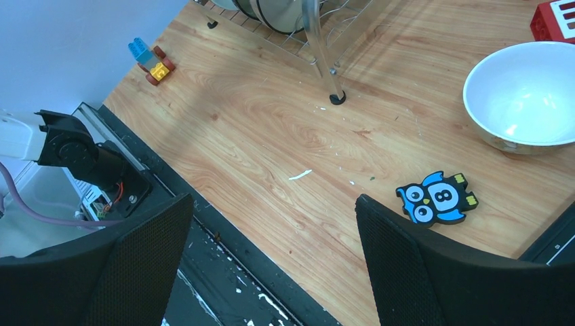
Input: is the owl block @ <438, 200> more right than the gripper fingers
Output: Yes.
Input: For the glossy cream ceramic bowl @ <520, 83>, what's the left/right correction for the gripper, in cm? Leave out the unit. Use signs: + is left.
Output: -26
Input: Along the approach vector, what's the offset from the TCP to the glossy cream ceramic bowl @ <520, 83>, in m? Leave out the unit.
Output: 0.18
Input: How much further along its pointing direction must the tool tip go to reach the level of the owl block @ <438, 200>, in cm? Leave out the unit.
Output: 8
